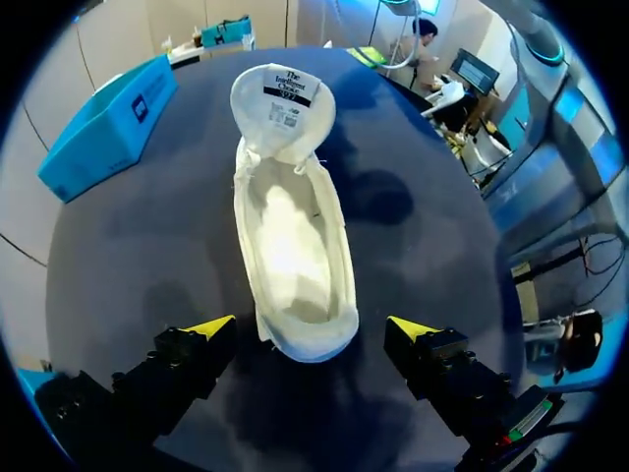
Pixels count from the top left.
The distance between the lens and point 183,134 is 0.30 m.
Point 469,168 sits 1.47 m from the camera.
Point 232,92 has a depth from the camera of 0.10 m.
Depth comparison of point 247,132 and point 344,157: the farther is point 344,157.
A string stretched from point 138,253 to point 448,258 would measure 0.43 m.
Measured point to point, point 232,92 and point 344,157 are 0.22 m apart.
Seen from the camera, point 138,253 lies at a depth of 0.21 m.
